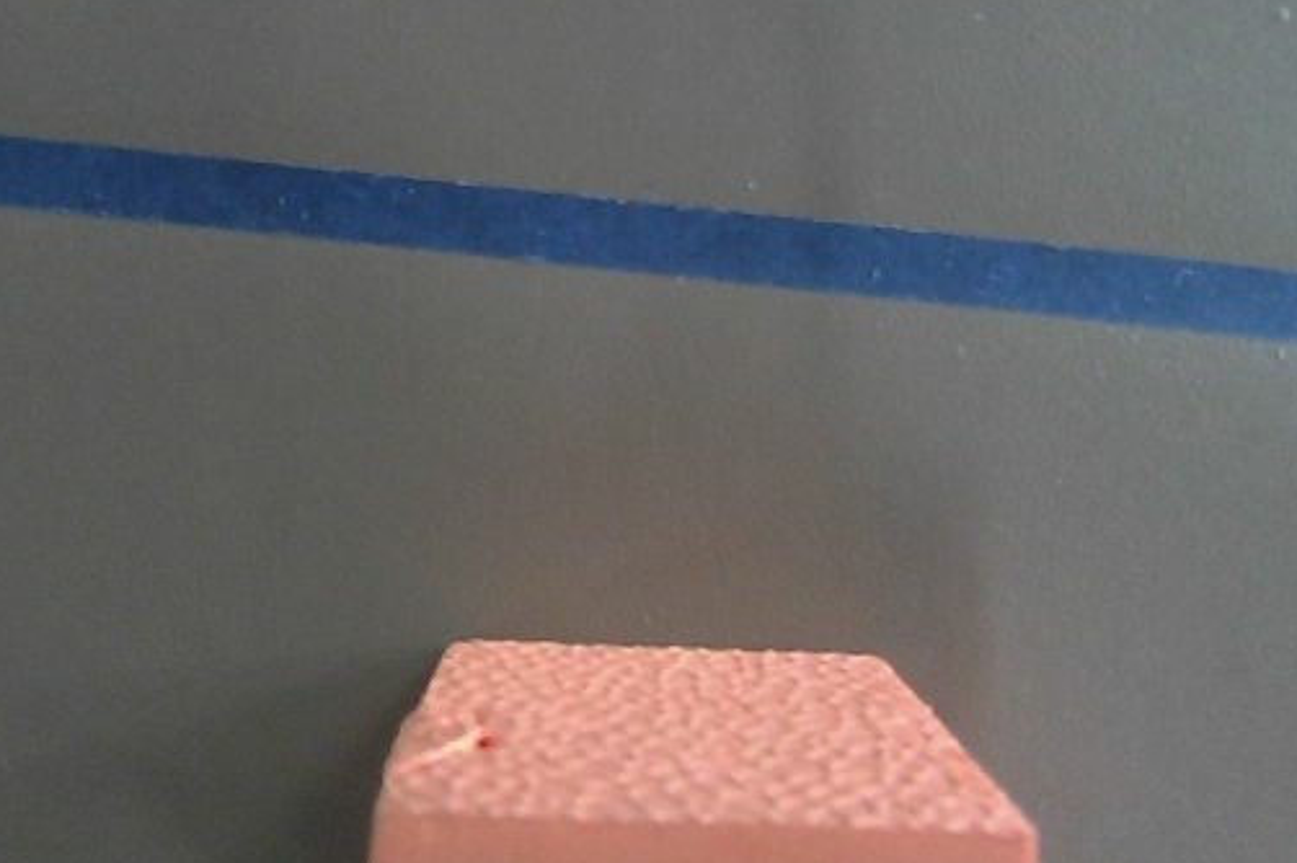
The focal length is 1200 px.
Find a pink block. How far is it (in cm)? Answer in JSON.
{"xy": [564, 781], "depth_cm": 11.4}
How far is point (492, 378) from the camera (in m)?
0.163
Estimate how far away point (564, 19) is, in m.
0.166
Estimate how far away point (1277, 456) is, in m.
0.164
